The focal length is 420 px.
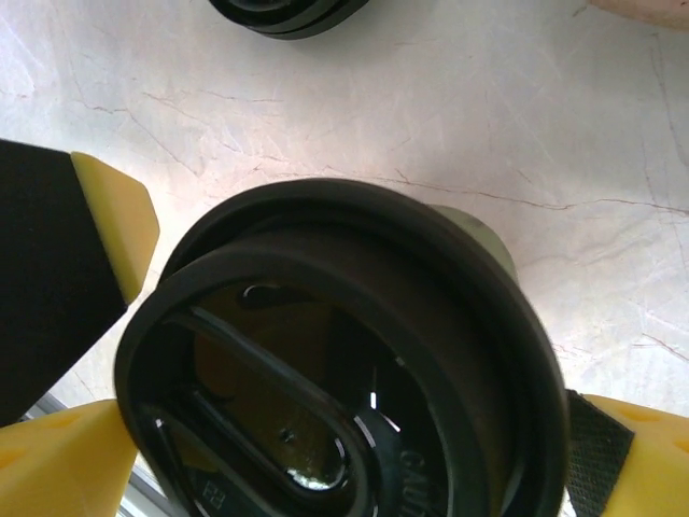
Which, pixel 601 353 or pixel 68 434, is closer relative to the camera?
pixel 68 434

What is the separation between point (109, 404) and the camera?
0.281 ft

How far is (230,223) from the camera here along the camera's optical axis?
0.091 meters

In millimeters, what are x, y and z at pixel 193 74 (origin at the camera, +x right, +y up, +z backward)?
(-73, 93, -211)

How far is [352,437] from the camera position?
0.072 metres

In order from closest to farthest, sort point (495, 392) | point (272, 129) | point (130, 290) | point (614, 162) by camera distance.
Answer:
point (495, 392) → point (130, 290) → point (614, 162) → point (272, 129)

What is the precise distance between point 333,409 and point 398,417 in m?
0.011

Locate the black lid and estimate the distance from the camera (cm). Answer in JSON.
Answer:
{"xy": [324, 377], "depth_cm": 7.5}

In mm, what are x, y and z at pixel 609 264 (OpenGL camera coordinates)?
(97, -2, -151)

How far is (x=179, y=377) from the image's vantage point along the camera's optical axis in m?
0.090

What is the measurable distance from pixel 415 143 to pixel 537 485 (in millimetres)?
131

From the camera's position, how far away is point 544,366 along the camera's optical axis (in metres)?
0.070

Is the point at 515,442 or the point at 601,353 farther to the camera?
the point at 601,353

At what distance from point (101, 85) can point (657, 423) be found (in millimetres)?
284

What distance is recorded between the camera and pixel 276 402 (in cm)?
8.4

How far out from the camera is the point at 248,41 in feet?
0.638

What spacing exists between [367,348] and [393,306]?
0.035ft

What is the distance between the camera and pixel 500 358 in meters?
0.072

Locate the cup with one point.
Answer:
(285,12)
